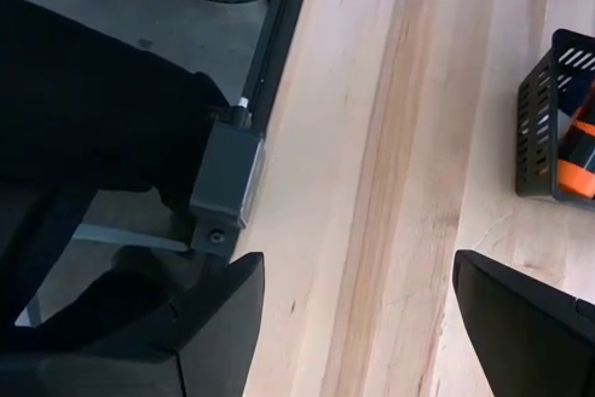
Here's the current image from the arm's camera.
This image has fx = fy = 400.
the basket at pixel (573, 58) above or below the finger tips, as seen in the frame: Above.
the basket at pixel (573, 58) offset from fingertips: 0.152 m to the right, 0.057 m up, 0.186 m forward.
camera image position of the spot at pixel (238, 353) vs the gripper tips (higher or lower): Lower.
